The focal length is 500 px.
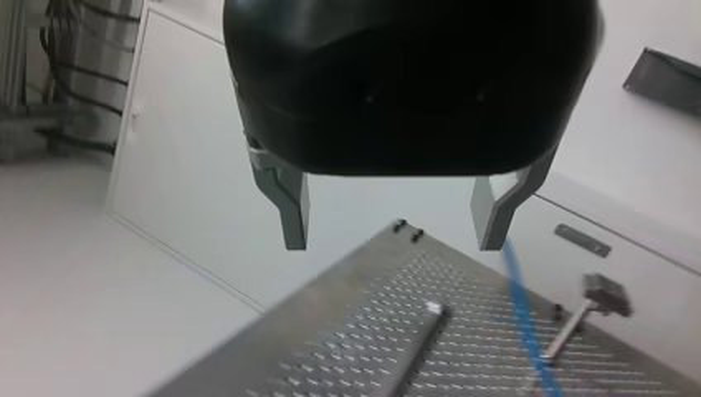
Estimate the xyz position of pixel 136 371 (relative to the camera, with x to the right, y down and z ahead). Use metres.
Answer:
(-0.505, 0.361, 1.159)

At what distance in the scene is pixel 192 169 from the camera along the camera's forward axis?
1474 millimetres

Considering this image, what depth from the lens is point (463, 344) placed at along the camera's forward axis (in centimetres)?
51.6

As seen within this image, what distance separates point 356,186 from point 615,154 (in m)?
0.643

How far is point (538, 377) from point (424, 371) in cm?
14.0

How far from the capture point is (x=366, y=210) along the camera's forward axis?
4.190ft

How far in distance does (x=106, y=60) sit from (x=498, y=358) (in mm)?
1759

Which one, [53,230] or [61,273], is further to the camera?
[53,230]

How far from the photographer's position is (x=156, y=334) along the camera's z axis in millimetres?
1280

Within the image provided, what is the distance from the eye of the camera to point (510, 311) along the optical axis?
2.033 ft

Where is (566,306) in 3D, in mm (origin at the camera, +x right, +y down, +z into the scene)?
(467, 206, 1120)

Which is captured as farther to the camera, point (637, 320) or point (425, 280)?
point (637, 320)

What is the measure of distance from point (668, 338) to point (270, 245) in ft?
3.238

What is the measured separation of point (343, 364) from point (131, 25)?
1656 mm

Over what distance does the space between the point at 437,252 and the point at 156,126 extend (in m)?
1.110

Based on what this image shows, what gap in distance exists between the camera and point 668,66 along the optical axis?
3.778 feet

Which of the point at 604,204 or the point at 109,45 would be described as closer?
the point at 604,204

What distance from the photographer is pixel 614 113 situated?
1.221 meters

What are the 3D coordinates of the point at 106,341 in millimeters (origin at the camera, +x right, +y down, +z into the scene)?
(-595, 303, 1202)

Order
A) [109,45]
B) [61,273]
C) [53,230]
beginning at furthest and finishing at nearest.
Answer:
[109,45] > [53,230] > [61,273]

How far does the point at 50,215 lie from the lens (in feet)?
5.027

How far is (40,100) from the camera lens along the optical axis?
1.766 meters

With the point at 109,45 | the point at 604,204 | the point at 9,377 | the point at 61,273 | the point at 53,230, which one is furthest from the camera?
the point at 109,45
